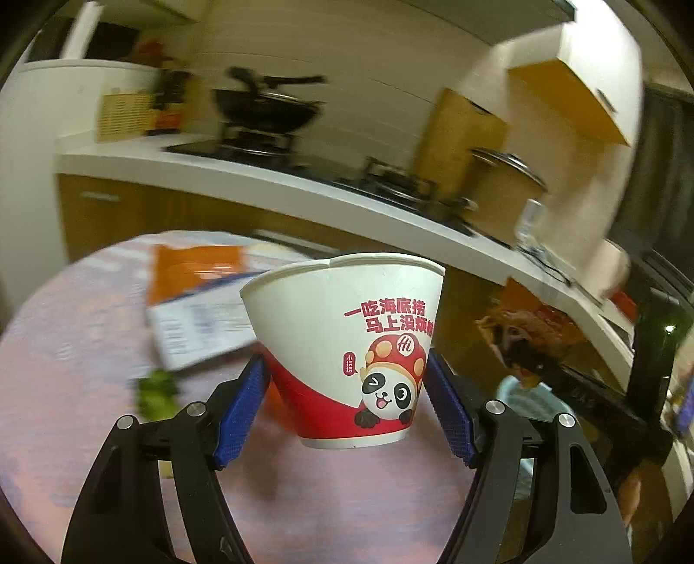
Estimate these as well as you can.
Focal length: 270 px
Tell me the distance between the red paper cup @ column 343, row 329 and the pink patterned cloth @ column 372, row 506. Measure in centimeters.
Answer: Approximately 17.9 centimeters.
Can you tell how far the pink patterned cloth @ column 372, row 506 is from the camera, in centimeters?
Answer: Approximately 16.2 centimeters.
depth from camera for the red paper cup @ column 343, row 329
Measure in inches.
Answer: Approximately 3.6 inches.
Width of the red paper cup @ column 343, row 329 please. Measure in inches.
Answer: Approximately 2.6 inches.
